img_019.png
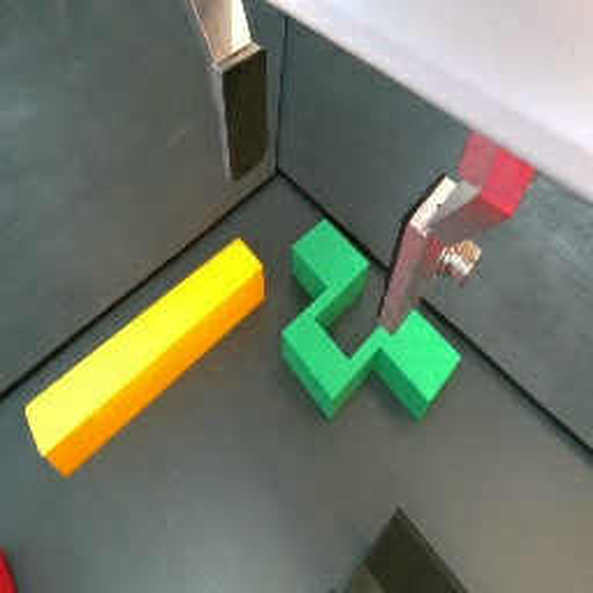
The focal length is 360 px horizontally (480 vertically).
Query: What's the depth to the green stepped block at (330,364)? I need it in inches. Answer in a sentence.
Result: I'd estimate 11.4 in.
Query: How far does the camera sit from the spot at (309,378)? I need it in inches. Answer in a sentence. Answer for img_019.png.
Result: That's 11.7 in.
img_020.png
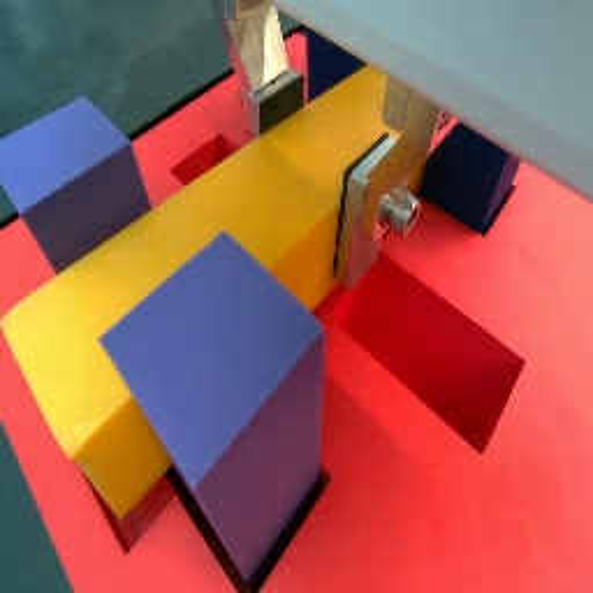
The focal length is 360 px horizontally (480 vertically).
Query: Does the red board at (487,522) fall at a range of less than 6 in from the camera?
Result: Yes
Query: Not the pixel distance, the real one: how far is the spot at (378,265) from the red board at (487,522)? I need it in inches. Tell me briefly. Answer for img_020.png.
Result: Approximately 3.2 in.
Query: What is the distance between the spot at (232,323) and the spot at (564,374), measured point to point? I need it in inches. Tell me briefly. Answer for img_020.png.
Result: Approximately 4.6 in.
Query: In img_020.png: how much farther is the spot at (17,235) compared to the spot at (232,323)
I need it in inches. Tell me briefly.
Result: About 3.9 in further away.
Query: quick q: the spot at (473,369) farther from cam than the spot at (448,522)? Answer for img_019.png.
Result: Yes
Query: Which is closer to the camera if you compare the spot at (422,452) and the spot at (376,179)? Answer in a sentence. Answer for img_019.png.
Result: The spot at (422,452) is closer.
